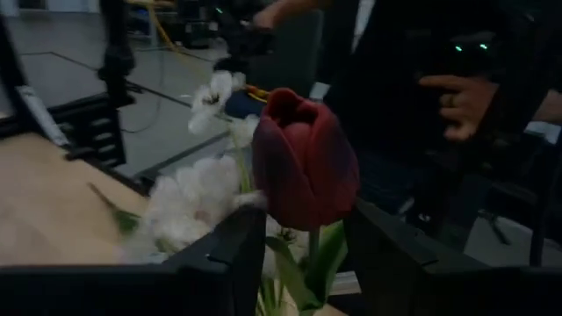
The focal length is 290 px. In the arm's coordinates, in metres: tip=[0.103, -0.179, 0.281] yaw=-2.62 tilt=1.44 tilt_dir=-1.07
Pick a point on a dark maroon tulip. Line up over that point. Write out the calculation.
Dark maroon tulip: at (302, 158)
Where the gripper would land: (309, 210)
Error right in the image ≈ -0.007 m
Error up in the image ≈ -0.008 m (as if seen from straight overhead; perspective puts the point's pixel above the landing spot)
Image right, in the arm's axes = (cos(yaw), sin(yaw)) = (cos(-2.62), sin(-2.62)) = (-0.867, -0.498)
Image up, in the arm's axes = (-sin(yaw), cos(yaw)) = (0.498, -0.867)
Move = error right × image right + error up × image up = -0.007 × (-0.867, -0.498) + (-0.008) × (0.498, -0.867) = (0.002, 0.010) m
Goal = tip + move = (0.103, -0.179) + (0.002, 0.010) = (0.105, -0.169) m
Length of the move = √(0.002² + 0.010²) = 0.010 m
Lined up before moving (within 0.02 m)? 0.010 < 0.02, so yes
